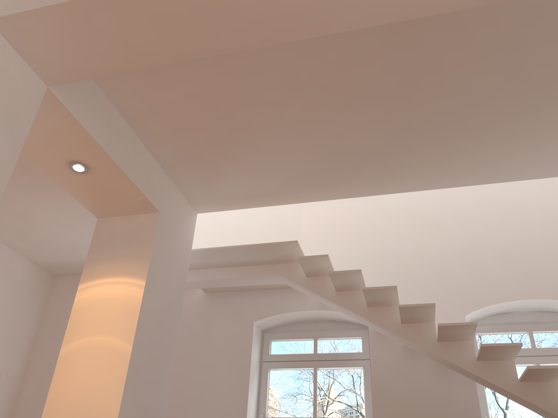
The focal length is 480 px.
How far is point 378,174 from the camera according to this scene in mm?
4313

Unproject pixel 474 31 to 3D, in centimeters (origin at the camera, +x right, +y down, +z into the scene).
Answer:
(121, -110, 299)

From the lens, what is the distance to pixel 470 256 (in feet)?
17.4

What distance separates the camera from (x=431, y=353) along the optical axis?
14.0 ft

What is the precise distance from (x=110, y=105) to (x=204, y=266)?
216 centimetres

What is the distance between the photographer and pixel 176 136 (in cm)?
399

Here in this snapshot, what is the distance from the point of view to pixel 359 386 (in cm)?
690

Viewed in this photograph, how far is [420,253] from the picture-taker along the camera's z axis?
548 cm

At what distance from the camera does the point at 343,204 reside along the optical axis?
6083 mm

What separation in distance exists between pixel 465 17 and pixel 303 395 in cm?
571

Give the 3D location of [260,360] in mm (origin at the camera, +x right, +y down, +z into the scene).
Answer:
(-220, 1770, 5655)

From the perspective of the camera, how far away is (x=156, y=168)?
4271mm

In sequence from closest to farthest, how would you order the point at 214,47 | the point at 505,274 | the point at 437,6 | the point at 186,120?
the point at 437,6
the point at 214,47
the point at 186,120
the point at 505,274

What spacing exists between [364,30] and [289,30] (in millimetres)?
683

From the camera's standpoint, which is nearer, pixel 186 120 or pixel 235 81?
pixel 235 81

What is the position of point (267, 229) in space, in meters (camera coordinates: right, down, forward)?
(-0.15, 0.27, 6.18)

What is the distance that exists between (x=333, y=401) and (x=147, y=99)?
5144mm

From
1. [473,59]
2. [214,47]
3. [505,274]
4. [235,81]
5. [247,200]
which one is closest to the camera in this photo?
[214,47]

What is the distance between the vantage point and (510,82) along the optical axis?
10.9 feet

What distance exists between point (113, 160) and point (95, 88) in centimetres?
53

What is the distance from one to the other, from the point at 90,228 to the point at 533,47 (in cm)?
459

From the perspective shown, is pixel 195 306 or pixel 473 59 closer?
pixel 473 59

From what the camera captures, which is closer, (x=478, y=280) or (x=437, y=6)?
(x=437, y=6)
